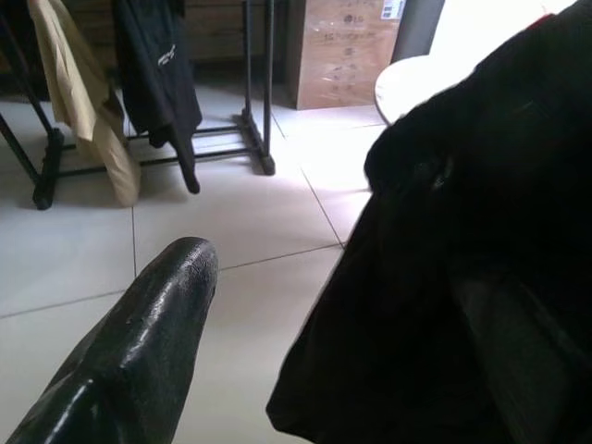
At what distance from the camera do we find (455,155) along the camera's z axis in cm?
8.9

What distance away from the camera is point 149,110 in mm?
863

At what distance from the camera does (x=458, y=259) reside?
0.089 meters

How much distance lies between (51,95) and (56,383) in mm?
966

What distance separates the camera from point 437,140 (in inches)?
3.59

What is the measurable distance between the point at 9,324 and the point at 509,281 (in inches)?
41.03

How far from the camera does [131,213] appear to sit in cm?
105.3

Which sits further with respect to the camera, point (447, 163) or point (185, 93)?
point (185, 93)

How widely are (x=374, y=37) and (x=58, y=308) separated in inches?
53.87

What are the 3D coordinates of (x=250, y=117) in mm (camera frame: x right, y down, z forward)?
(-173, -400, 1344)

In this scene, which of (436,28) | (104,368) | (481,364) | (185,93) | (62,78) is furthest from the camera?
(436,28)

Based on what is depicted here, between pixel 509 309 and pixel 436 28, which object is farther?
pixel 436 28

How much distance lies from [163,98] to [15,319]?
1.981 ft

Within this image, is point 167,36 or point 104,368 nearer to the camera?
point 104,368

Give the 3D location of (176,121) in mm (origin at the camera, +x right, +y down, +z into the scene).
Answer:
(-308, -270, 935)

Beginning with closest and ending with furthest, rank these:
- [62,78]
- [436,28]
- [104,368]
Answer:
[104,368], [62,78], [436,28]

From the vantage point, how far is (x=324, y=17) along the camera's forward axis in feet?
4.273

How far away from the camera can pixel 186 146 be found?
99.4cm

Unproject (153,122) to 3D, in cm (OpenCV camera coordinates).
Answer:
(-34.6, -25.3, 88.3)

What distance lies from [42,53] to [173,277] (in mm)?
921

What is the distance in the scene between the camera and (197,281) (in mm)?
83

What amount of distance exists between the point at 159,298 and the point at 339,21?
148.5cm

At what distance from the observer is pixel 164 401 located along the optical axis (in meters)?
0.068
